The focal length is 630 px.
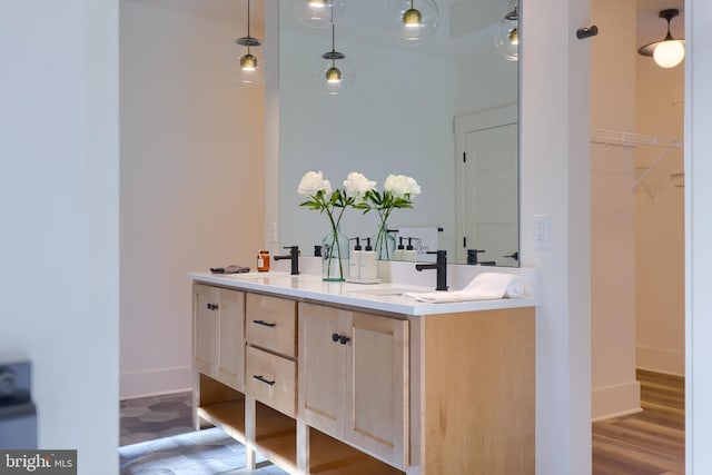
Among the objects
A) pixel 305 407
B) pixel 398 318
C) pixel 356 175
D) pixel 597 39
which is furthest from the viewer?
pixel 597 39

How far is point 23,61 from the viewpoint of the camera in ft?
1.26

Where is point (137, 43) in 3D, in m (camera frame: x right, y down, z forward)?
(-1.42, -1.26, 4.09)

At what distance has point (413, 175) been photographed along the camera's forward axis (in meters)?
2.86

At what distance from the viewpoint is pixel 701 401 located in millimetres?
1232

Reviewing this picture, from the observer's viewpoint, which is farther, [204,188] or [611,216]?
[204,188]

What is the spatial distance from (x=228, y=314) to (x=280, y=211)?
0.88 meters

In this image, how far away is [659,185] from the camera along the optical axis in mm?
4777

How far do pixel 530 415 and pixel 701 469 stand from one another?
3.29ft

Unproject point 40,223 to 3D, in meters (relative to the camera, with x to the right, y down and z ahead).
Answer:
(-0.19, -0.01, 0.39)

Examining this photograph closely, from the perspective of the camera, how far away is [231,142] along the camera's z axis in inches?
175

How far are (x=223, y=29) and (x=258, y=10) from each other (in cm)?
38

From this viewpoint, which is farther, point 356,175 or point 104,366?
point 356,175

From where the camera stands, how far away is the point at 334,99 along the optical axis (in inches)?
133

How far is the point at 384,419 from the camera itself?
2.03 meters

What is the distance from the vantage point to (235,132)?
446cm

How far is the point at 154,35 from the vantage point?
4.14 m

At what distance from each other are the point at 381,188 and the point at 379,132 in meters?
0.28

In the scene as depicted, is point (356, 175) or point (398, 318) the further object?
point (356, 175)

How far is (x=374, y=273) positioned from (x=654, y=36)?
3.16 meters

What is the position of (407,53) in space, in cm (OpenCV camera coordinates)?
(24, -86, 295)

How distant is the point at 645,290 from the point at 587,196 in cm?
307

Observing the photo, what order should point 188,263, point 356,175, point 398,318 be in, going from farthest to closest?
point 188,263, point 356,175, point 398,318
